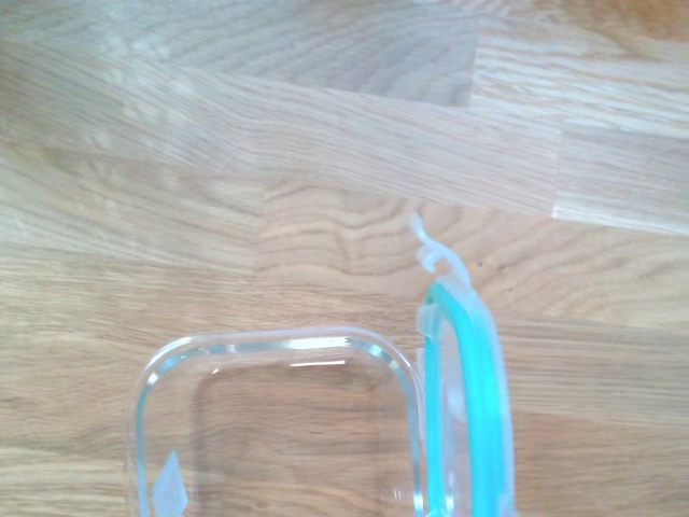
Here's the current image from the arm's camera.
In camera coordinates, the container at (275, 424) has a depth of 330 mm.
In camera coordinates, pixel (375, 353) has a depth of 334 mm.
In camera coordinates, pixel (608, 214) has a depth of 342 mm.
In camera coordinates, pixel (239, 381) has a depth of 330 mm.
